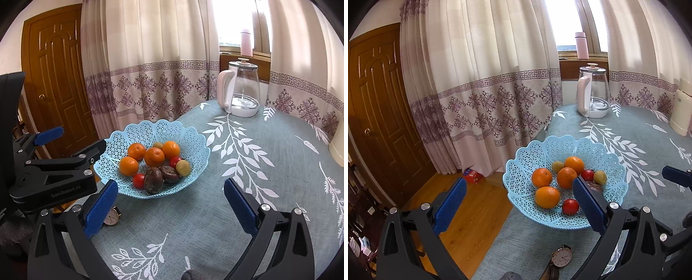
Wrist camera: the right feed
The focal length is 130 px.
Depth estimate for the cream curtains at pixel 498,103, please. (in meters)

0.782

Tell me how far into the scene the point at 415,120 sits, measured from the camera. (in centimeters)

103.8

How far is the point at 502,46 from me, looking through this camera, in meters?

0.572

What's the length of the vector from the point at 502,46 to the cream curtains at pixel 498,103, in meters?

0.347

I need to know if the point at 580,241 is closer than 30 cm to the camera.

yes

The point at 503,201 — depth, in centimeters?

104.2

